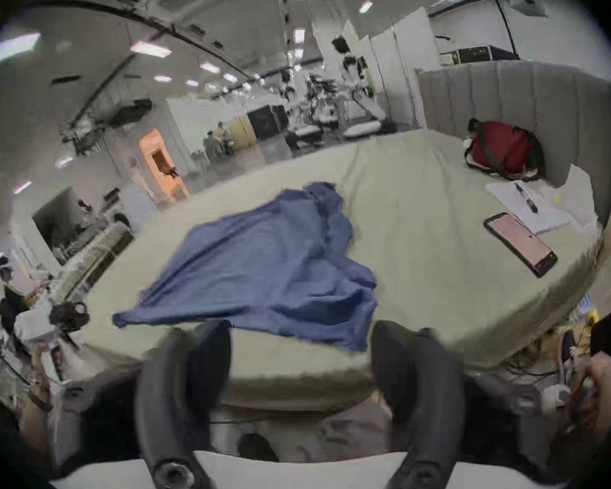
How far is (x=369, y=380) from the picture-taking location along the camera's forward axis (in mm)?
206

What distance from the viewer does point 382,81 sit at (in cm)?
299.6

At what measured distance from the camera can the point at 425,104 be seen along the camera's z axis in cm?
85.3

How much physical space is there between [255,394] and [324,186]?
1.658ft

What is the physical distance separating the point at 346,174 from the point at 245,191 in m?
0.480

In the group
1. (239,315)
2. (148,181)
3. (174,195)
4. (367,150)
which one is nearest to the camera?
(239,315)

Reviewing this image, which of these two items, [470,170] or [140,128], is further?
[140,128]

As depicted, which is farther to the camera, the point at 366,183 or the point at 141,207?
the point at 141,207

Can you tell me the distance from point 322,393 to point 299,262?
20.6 centimetres

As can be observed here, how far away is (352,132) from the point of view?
225.9 centimetres

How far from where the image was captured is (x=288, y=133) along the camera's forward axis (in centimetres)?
355.6

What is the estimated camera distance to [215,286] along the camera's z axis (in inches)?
15.93

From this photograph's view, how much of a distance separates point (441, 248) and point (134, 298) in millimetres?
796

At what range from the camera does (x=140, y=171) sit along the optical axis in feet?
19.106

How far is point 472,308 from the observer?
20.6 centimetres

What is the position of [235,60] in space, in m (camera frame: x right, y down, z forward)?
(-2.790, -7.345, 5.638)

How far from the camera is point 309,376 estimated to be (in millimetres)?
221

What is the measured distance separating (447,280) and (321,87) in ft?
9.367

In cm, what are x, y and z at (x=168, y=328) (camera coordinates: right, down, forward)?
(-28.4, 17.8, 34.3)

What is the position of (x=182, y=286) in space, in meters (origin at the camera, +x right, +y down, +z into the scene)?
(-0.300, 0.105, 0.438)

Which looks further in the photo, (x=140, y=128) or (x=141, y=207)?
(x=140, y=128)

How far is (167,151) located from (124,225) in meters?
5.985

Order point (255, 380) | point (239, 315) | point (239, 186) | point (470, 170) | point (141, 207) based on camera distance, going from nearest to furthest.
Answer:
point (255, 380) < point (239, 315) < point (470, 170) < point (239, 186) < point (141, 207)
